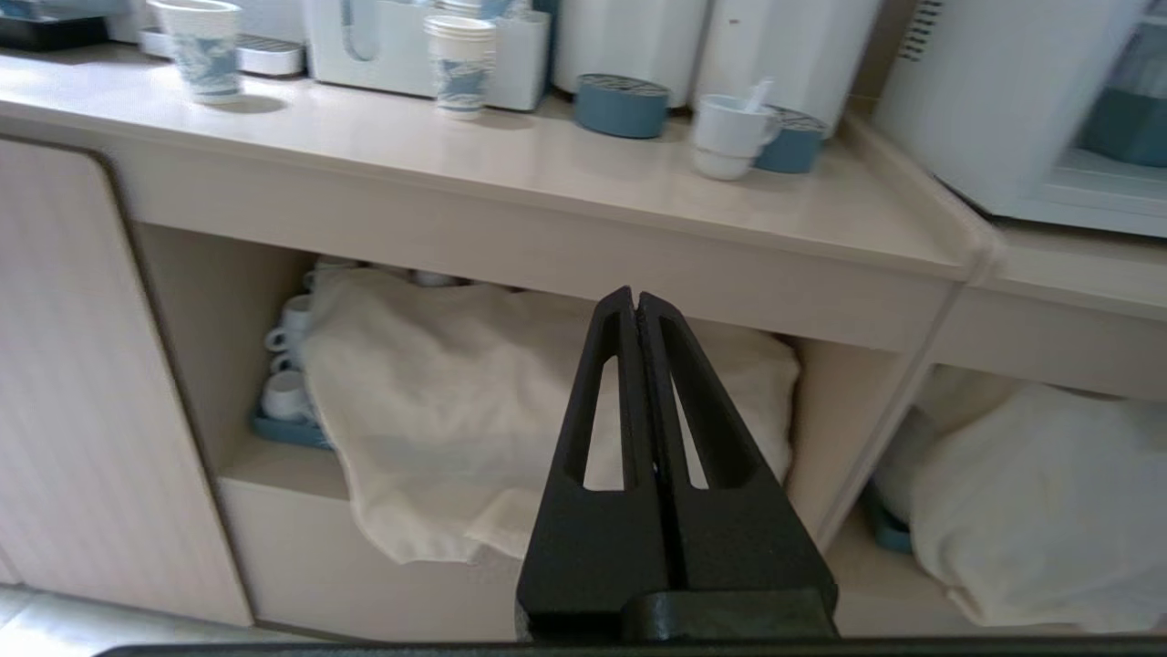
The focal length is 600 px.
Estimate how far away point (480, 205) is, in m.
0.555
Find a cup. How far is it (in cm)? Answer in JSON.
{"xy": [735, 130], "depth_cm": 60.6}
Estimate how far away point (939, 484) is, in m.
0.795
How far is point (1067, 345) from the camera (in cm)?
56.5
